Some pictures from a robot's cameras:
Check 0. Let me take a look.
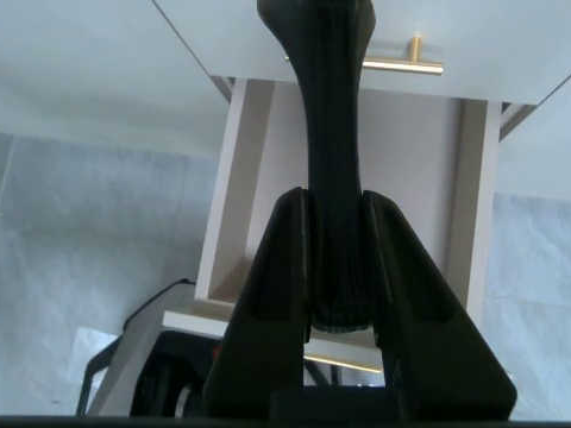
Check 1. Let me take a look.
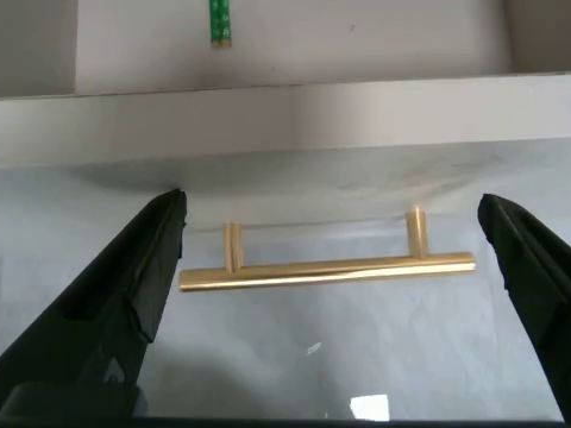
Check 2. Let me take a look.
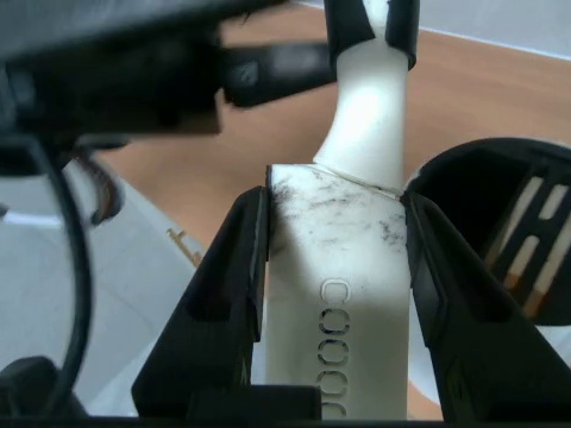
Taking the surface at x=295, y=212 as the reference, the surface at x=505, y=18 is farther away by 0.51 meters.
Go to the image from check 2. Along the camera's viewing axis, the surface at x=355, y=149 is 0.13 meters out.
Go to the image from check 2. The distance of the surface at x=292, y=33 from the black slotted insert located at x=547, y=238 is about 0.85 meters.
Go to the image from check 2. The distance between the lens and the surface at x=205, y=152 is 0.72 meters.
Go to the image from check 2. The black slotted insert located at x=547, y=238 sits 0.23 meters from the camera.
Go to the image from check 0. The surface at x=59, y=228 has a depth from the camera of 1.21 meters.
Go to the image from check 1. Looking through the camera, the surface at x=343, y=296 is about 0.67 meters away.
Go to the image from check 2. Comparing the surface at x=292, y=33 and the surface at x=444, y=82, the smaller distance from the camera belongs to the surface at x=444, y=82.
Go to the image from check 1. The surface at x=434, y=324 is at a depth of 0.66 meters.
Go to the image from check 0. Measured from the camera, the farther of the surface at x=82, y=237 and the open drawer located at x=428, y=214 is the surface at x=82, y=237.
